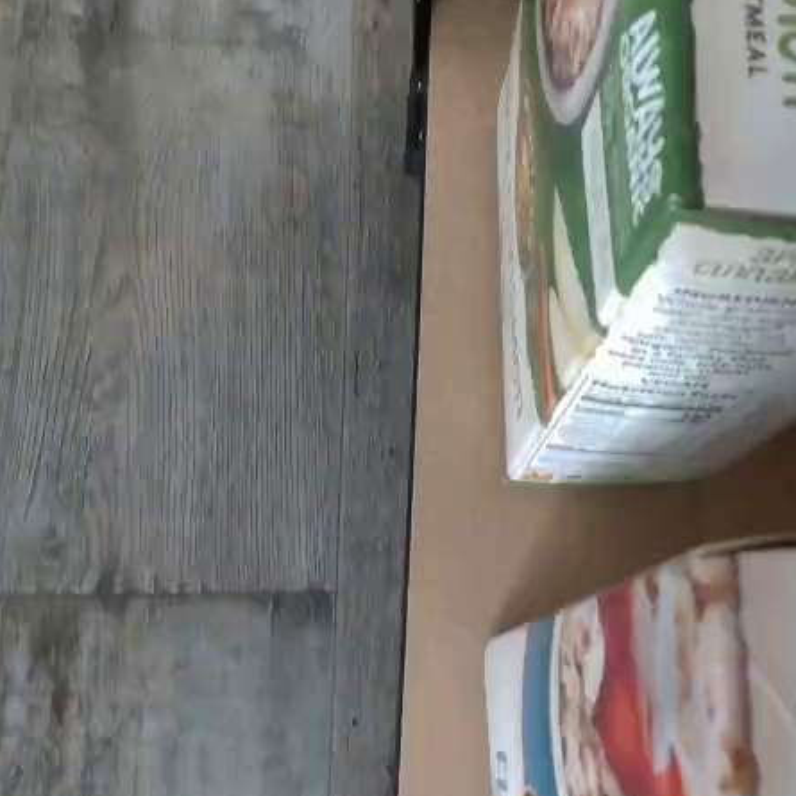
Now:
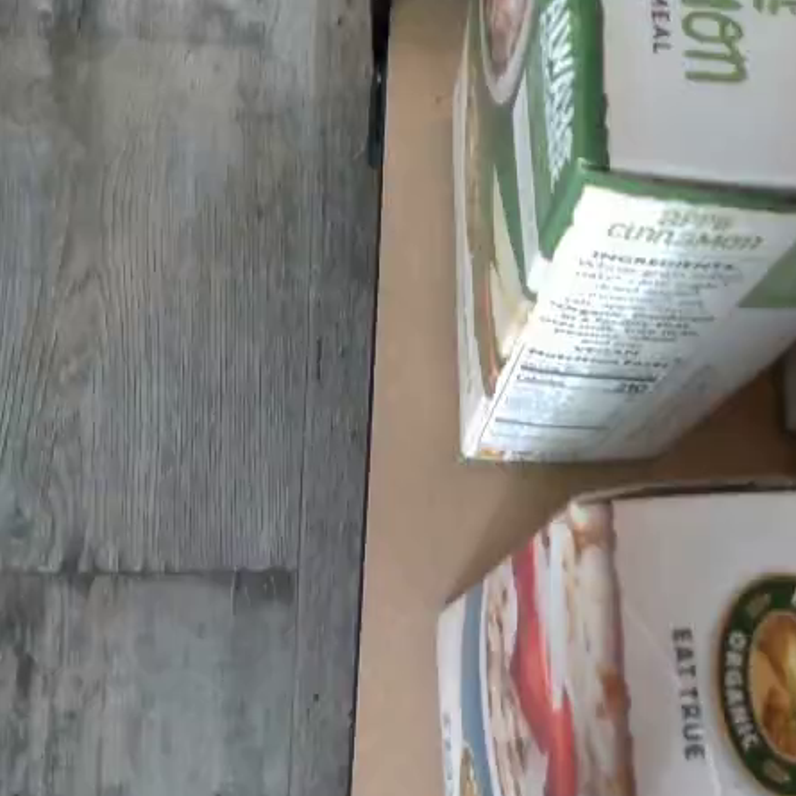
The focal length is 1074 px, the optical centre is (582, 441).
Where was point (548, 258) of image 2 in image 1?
[625, 293]
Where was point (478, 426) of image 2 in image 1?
[528, 451]
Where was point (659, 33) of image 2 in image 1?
[754, 55]
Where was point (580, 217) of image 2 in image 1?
[666, 254]
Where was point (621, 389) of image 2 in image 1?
[683, 418]
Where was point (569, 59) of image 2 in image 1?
[658, 85]
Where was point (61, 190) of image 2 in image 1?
[94, 201]
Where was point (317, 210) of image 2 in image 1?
[353, 220]
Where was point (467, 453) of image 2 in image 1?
[513, 476]
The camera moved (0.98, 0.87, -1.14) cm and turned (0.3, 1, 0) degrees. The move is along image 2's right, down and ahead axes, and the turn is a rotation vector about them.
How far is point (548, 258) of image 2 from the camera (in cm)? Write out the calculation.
Match in image 1: (625, 293)
Lens distortion: small
Corrected for the turn = (625, 293) rotated by (-0.3, -1, 0) degrees = (606, 299)
Disparity in x = 606 - 548 = 58 px
Pixels from centre = 606 - 582 = 24 px
Depth = (focal length * move right - pixels from centre * move ahead) / disparity = (1074 * 0.98 - 24 * (-1.14)) / 58 = (1052.52 - (-27.36)) / 58 = 1079.88 / 58 = 18.6 cm
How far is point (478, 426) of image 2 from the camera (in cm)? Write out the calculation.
Match in image 1: (528, 451)
Lens distortion: small
Corrected for the turn = (528, 451) rotated by (-0.3, -1, 0) degrees = (509, 457)
Disparity in x = 509 - 478 = 31 px
Pixels from centre = 509 - 582 = -73 px
Depth = (focal length * move right - pixels from centre * move ahead) / disparity = (1074 * 0.98 - (-73) * (-1.14)) / 31 = (1052.52 - 83.22) / 31 = 969.3 / 31 = 31.3 cm
